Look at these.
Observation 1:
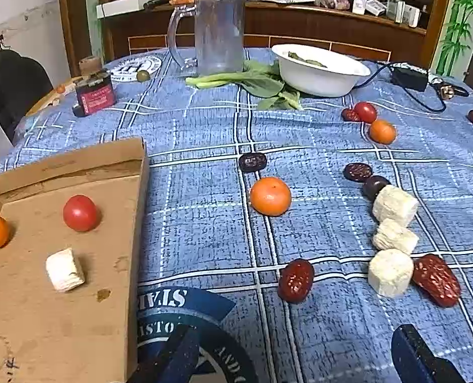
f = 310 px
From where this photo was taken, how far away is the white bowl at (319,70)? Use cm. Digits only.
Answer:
38.5
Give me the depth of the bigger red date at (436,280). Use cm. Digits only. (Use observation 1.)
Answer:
17.1
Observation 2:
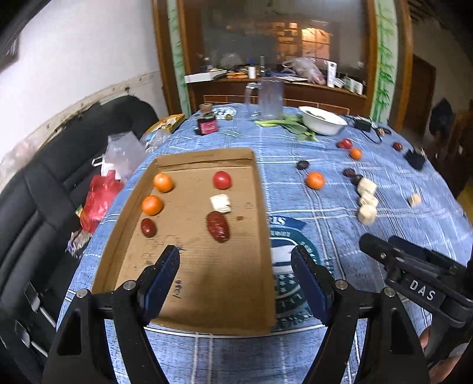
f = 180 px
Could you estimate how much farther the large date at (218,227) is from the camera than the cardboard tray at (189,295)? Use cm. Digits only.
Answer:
4.4
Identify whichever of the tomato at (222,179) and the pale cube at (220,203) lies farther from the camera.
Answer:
tomato
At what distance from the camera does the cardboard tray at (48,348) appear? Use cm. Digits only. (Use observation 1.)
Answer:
16.3
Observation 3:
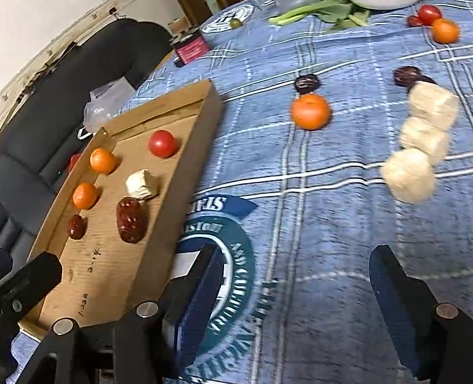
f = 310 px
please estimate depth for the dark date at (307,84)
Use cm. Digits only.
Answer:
28.6
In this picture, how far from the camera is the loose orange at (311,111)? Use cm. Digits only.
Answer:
24.1
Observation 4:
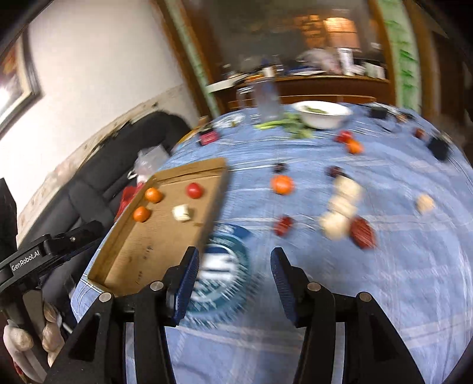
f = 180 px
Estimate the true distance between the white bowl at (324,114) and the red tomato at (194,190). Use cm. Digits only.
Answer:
33.8
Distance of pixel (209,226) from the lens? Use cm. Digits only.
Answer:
26.8
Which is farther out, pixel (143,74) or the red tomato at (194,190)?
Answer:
pixel (143,74)
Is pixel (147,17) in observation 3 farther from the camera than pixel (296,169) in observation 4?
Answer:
yes
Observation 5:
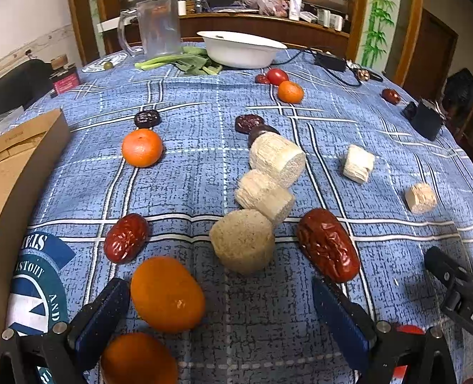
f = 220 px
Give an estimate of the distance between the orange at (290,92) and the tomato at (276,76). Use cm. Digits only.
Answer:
4.9
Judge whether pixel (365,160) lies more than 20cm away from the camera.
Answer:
no
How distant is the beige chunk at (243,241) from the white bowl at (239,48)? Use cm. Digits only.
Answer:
30.3
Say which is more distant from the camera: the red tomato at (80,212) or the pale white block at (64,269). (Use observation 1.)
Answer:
red tomato
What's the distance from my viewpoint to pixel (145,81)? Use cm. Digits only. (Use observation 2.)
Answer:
120.7
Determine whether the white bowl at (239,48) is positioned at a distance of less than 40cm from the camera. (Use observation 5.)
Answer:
yes
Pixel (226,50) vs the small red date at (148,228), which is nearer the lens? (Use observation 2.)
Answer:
small red date at (148,228)
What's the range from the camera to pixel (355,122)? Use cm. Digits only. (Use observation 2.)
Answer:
52.8
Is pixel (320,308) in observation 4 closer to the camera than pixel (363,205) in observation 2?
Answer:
yes
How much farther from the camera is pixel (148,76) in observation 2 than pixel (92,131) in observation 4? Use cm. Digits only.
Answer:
26.0
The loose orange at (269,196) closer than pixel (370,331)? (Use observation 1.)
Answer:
no
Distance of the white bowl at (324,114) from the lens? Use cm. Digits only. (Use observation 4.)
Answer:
34.8
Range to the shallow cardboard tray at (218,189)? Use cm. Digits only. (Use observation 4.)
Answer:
30.5
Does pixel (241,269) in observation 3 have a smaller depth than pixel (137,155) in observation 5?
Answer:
no
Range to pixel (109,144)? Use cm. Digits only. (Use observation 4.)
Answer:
100.5
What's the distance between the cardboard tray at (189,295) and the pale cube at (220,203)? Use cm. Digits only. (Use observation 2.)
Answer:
13.0
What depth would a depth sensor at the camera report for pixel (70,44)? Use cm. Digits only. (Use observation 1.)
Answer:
118.9
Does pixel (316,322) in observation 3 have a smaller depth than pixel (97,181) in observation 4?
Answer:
yes
